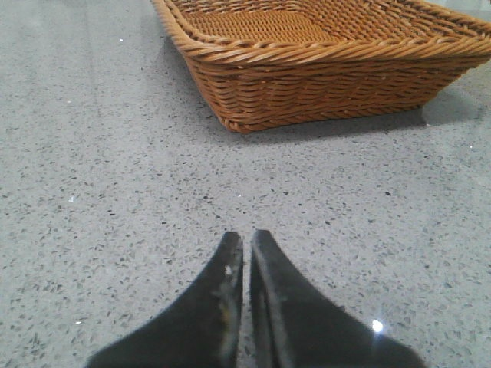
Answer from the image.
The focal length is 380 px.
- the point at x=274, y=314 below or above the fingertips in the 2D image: below
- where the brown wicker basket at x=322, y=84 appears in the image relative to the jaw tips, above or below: above
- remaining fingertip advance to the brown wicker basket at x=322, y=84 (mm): 142
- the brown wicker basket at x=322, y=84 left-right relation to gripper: right
